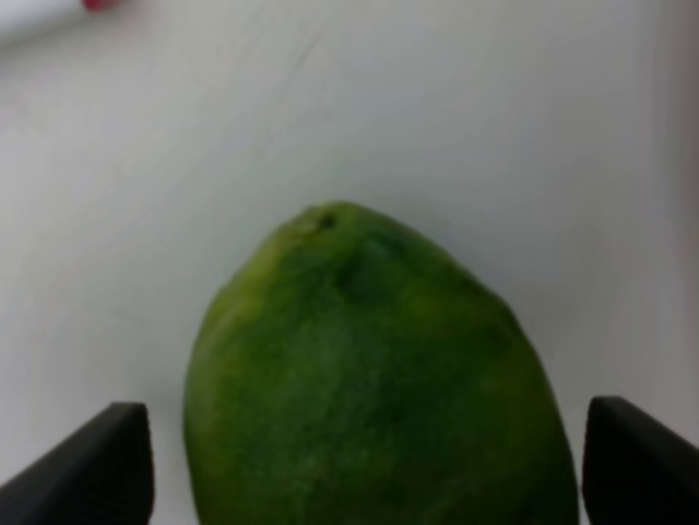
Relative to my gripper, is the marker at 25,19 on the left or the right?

Left.

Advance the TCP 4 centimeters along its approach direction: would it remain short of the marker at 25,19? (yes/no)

No.

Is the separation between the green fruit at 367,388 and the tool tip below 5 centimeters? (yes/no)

Yes.

